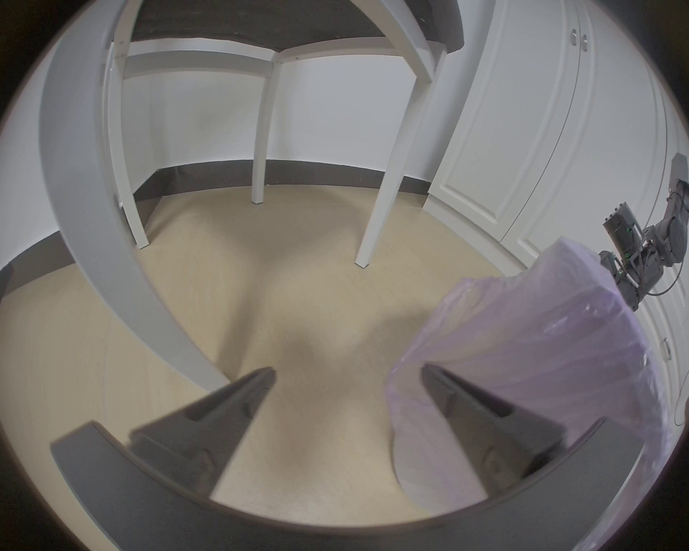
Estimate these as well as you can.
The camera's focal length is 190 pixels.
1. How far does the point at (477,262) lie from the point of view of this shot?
Somewhere near 23.1 in.
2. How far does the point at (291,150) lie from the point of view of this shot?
Somewhere near 22.6 in.
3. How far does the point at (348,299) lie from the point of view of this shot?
Somewhere near 12.7 in.
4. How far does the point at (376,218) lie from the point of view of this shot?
Somewhere near 12.6 in.
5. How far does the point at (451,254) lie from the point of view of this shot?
Somewhere near 22.2 in.
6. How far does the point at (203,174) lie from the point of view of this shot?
Somewhere near 18.2 in.
